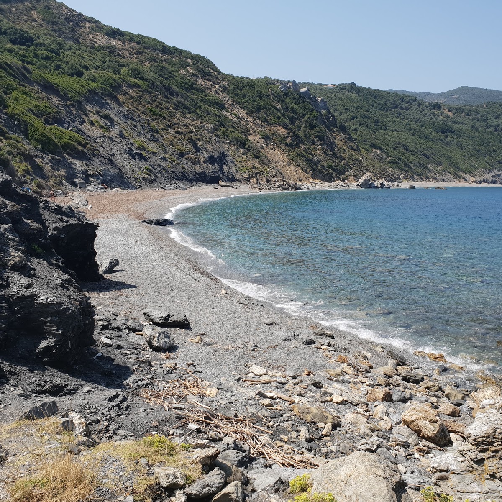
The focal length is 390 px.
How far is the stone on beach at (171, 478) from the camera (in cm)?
453.1
